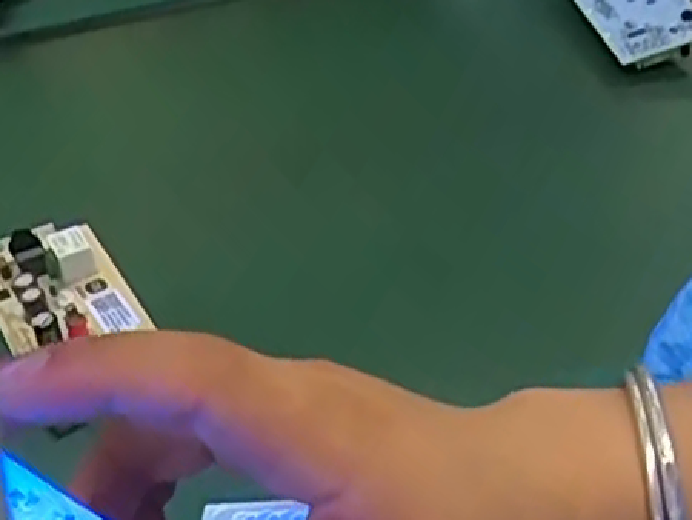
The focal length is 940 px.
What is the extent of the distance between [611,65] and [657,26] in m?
0.03

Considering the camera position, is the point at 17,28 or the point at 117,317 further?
the point at 17,28

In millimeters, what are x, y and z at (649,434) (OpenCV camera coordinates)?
(75, 43, 230)

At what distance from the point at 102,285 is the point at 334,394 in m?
0.25

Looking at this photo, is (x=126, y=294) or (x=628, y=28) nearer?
(x=126, y=294)

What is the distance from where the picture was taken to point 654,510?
8.94 inches

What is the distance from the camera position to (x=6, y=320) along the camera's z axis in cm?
40.8

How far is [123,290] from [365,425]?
9.82 inches

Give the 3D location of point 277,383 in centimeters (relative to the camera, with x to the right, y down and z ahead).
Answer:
(-1.3, 2.4, 18.2)

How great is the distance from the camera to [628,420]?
0.784ft

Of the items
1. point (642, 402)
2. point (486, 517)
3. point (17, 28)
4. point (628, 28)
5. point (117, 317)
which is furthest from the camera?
point (17, 28)

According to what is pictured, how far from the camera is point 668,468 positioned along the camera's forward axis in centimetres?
22.5

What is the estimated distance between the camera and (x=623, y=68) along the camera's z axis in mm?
507

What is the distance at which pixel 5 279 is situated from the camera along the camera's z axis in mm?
430

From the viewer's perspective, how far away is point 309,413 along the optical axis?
0.18m

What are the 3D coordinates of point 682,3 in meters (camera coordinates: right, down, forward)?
(0.185, -0.141, 0.504)

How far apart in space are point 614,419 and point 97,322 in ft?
0.79

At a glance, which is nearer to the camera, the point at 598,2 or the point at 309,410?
the point at 309,410

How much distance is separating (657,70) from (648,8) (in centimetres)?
3.7

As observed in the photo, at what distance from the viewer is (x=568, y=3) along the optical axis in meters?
0.55

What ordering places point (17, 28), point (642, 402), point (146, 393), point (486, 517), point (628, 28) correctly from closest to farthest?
point (146, 393)
point (486, 517)
point (642, 402)
point (628, 28)
point (17, 28)

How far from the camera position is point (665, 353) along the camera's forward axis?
284 mm
